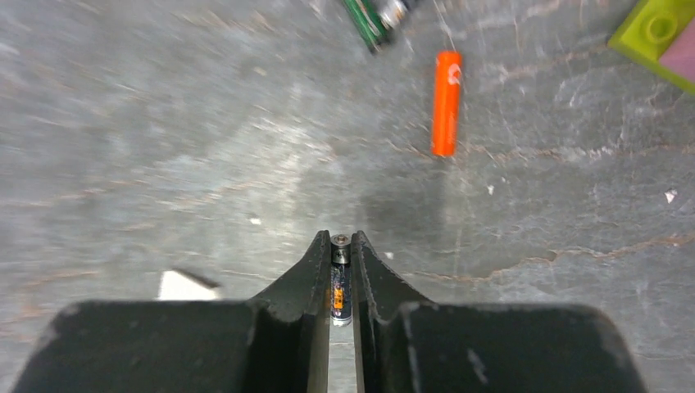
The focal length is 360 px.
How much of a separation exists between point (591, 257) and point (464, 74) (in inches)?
4.01

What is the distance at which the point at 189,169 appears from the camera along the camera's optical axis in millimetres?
188

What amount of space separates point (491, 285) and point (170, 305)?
167mm

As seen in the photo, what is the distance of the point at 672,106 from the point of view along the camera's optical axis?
142mm

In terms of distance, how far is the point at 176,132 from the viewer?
0.605 ft

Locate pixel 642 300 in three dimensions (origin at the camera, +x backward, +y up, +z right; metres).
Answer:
(-0.161, -0.047, 0.136)

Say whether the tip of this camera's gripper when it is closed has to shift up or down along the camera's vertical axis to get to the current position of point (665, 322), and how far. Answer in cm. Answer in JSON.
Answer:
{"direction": "down", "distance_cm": 4.1}

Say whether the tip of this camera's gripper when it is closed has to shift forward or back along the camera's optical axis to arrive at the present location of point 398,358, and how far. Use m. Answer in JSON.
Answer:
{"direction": "back", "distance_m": 0.104}

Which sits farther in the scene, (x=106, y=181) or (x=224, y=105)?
(x=106, y=181)

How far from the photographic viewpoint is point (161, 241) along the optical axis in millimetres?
202

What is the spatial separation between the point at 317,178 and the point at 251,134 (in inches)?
1.58

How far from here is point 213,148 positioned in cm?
18.3

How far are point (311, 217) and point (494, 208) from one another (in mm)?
88

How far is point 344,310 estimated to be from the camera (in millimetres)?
139

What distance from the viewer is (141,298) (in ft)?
0.700

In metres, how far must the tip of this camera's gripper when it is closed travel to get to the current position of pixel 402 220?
0.038

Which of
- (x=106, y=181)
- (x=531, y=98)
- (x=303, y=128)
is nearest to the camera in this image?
(x=531, y=98)

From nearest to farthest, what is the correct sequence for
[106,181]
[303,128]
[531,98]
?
[531,98], [303,128], [106,181]

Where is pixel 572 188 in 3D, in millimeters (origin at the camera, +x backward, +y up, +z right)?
(-156, 4, 100)

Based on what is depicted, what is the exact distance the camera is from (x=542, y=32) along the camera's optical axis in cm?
14.4

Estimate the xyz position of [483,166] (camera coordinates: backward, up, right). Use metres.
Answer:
(-0.160, 0.014, 0.063)

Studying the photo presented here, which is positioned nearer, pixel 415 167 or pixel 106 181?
pixel 415 167

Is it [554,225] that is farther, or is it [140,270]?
[140,270]

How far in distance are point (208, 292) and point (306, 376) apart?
0.515 feet

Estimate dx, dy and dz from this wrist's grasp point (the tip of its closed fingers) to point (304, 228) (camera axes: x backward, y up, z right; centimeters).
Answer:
(-3.4, 0.1, -2.0)

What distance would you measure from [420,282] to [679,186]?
0.385 ft

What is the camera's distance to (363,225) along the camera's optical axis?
0.581 ft
